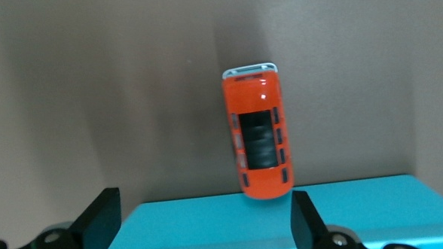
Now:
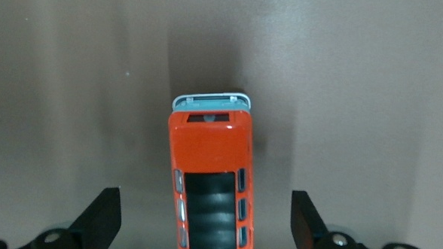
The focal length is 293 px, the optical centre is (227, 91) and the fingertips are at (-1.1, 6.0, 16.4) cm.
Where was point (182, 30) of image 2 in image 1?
[222, 25]
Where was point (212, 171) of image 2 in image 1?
[255, 111]
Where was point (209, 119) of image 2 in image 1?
[248, 78]
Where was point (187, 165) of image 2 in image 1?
[238, 109]
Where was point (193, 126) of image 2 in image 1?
[238, 83]
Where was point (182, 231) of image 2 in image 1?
[241, 156]
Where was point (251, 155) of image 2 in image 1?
[281, 100]
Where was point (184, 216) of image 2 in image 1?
[241, 145]
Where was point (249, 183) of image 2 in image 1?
[282, 118]
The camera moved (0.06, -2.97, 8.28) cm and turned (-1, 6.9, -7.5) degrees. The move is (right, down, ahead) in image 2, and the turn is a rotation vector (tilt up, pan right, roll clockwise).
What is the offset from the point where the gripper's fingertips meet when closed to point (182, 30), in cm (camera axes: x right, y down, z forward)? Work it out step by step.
In image 1: (222, 25)
Lens distortion: small
Corrected for the turn = (222, 25) rotated by (1, -6.9, 7.5) degrees = (196, 17)
Shift in x = 196 - 182 = 14 px
Pixels from centre = 196 - 227 = -31 px
Depth = (focal length × move right - pixels from centre × move ahead) / shift = (293 × 0.06 - (-31) × 8.28) / 14 = (17.58 - (-256.68)) / 14 = 274.26 / 14 = 19.6 cm
Right of the camera = (x - centre x) × depth / focal length = (182 - 227) × 19.6 / 293 = -3.0 cm
Down from the camera = (y - centre y) × depth / focal length = (30 - 91) × 19.6 / 293 = -4.1 cm
Offset = (right, down, depth) - fingertips = (-3.0, -4.1, 19.6) - (-1.1, 6.0, 16.4) = (-1.9, -10.1, 3.2) cm
Between the fingers? no
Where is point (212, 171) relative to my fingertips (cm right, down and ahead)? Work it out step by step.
In image 1: (255, 111)
Lens distortion: small
Corrected for the turn = (255, 111) rotated by (1, -6.9, 7.5) degrees = (217, 107)
Shift in y = 107 - 171 = -64 px
Pixels from centre = 107 - 91 = 16 px
Depth = (focal length × move down - pixels from centre × move ahead) / shift = (293 × (-2.97) - 16 × 8.28) / (-64) = (-870.21 - 132.48) / (-64) = -1002.69 / (-64) = 15.7 cm
Right of the camera = (x - centre x) × depth / focal length = (212 - 227) × 15.7 / 293 = -0.8 cm
Down from the camera = (y - centre y) × depth / focal length = (171 - 91) × 15.7 / 293 = 4.3 cm
Offset = (right, down, depth) - fingertips = (-0.8, 4.3, 15.7) - (-1.1, 6.0, 16.4) = (0.3, -1.7, -0.7) cm
Between the fingers? maybe
